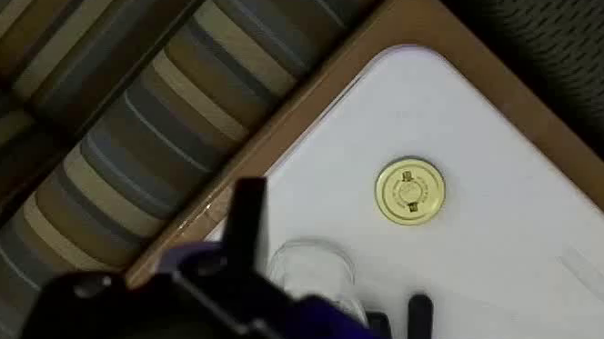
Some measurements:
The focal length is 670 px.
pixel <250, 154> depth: 68.0 centimetres
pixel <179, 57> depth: 67.7 centimetres
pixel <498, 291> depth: 66.3 centimetres
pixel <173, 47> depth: 68.6 centimetres
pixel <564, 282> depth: 66.0 centimetres
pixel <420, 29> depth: 62.9 centimetres
